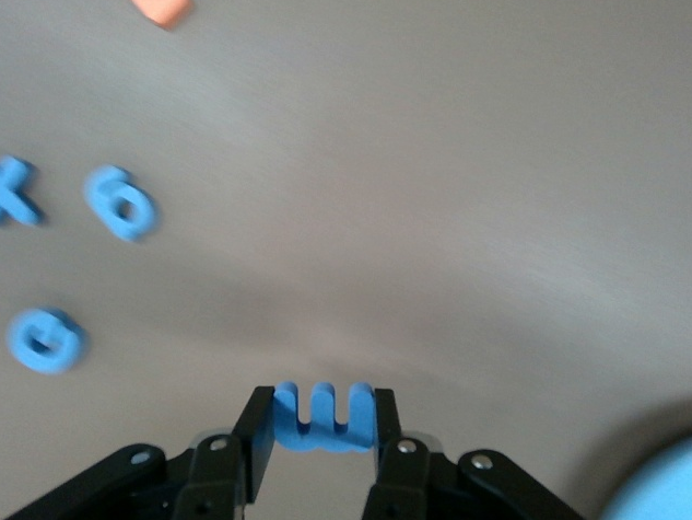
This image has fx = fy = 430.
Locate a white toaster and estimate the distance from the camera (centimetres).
I can't see the white toaster here.
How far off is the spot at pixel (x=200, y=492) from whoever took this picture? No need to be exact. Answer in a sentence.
That's 9 centimeters.
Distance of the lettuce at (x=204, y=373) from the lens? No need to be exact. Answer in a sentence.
I don't see the lettuce anywhere in the frame.
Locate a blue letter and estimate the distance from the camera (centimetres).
(x=323, y=414), 14 centimeters
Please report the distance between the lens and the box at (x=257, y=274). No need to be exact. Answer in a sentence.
This photo doesn't show any box.
